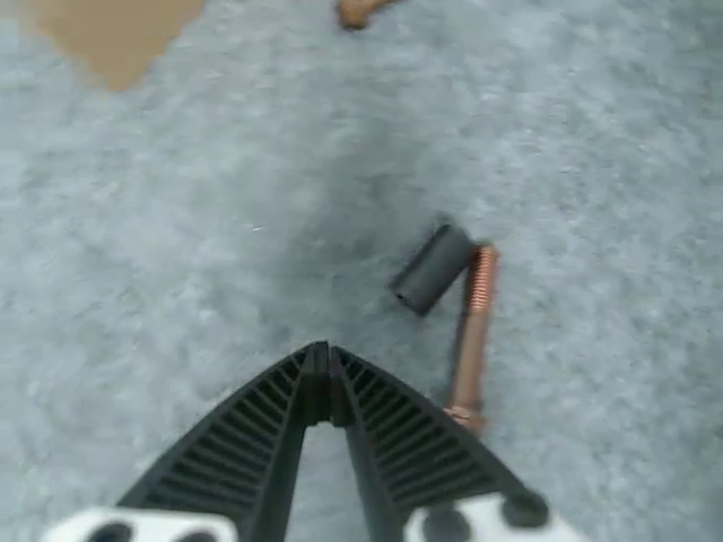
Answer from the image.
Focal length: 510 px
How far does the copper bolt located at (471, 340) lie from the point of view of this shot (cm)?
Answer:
19.8 centimeters
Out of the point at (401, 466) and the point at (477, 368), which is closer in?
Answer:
the point at (401, 466)
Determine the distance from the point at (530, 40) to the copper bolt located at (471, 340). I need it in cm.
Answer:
13.8 centimeters
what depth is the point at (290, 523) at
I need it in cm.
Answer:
19.9 centimeters
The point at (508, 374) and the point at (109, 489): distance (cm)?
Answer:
16.7 centimeters
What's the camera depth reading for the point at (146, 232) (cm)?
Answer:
22.4 centimeters
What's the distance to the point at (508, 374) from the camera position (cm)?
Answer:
20.3 centimeters
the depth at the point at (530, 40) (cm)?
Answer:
22.9 centimeters
